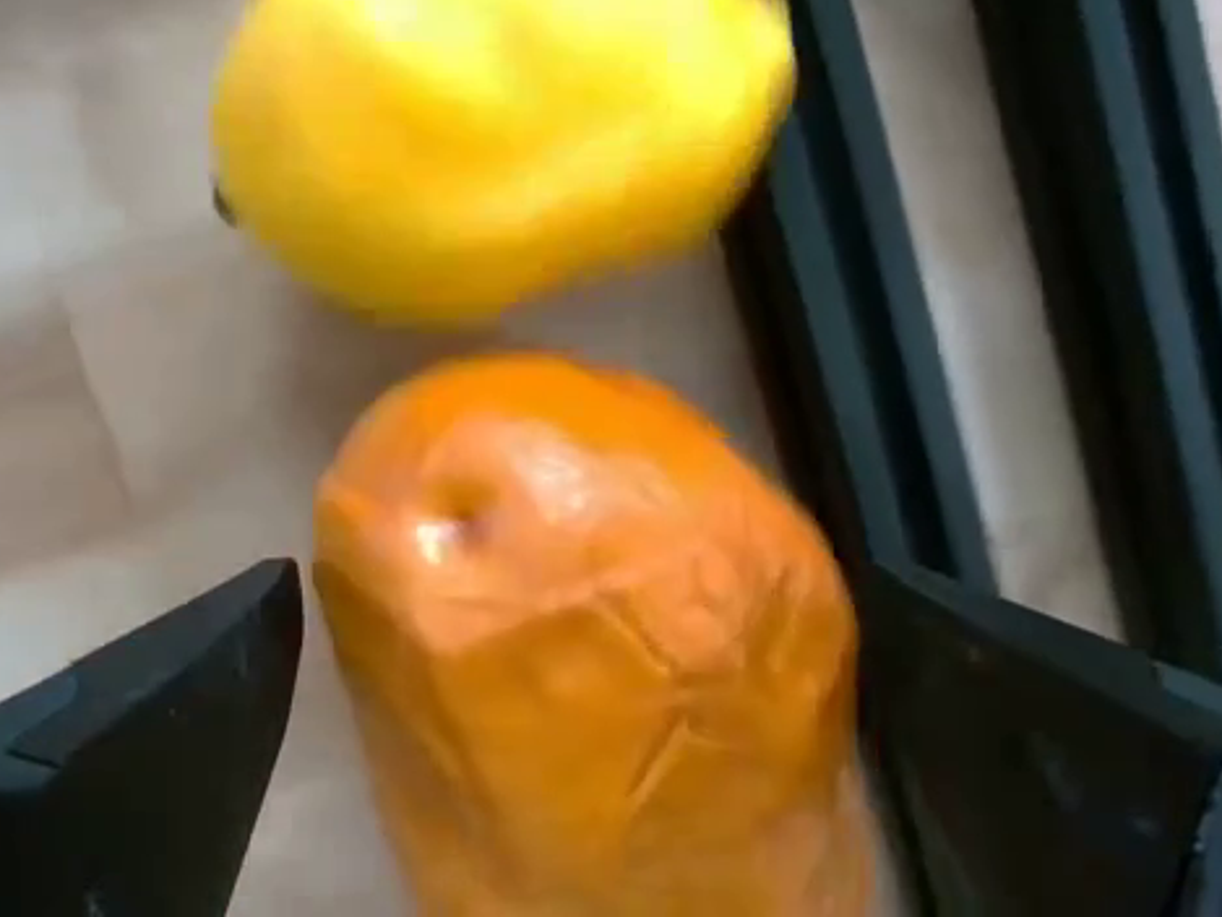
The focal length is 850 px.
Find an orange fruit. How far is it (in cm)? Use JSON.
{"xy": [584, 642], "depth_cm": 8.4}
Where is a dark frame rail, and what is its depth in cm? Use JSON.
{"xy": [892, 371], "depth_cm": 13.2}
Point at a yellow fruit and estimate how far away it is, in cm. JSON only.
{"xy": [496, 136], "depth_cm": 9.2}
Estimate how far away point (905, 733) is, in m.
0.096
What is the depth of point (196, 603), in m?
0.089
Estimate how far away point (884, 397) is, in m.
0.133
